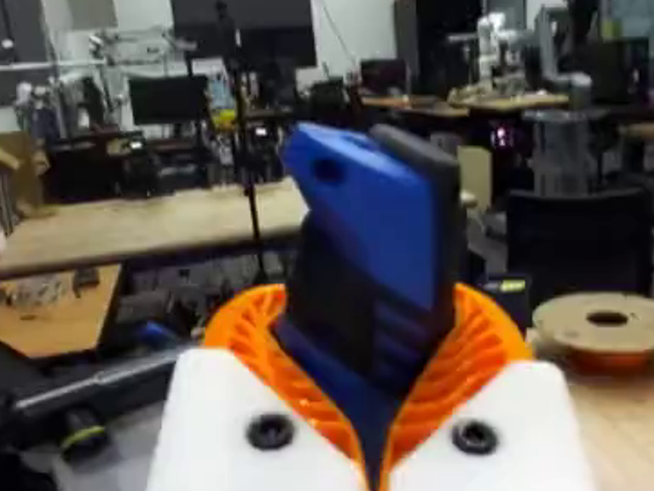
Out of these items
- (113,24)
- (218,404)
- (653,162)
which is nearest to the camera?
(218,404)

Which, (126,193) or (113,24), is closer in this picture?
(126,193)

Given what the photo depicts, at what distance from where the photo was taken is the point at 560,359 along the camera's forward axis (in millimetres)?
917

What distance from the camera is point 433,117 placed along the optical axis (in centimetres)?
463.2

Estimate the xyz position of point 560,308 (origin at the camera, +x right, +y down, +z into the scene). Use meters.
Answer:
(0.344, 0.092, 0.961)

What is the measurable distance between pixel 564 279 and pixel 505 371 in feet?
6.132

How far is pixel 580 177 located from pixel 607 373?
9.897ft

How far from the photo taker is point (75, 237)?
8.554 ft

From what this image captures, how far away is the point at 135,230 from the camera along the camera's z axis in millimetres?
2610

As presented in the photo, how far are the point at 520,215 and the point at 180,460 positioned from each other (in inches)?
72.89

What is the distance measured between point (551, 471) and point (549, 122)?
3.760m

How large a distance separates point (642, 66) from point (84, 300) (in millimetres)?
3573

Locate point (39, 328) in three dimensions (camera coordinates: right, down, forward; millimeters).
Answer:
(-671, 194, 1584)

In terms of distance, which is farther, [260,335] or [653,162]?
[653,162]

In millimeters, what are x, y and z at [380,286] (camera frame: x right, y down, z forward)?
(14, 10, 166)

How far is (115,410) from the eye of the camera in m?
0.282

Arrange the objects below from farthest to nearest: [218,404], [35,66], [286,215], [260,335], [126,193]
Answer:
1. [35,66]
2. [126,193]
3. [286,215]
4. [260,335]
5. [218,404]

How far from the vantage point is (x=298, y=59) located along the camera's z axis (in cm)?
564.3

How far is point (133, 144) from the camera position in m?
3.552

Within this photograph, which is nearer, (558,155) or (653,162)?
(558,155)

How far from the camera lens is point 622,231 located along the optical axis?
1.847m

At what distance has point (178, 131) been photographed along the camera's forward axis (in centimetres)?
427.6

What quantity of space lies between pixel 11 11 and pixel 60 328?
454.0 cm
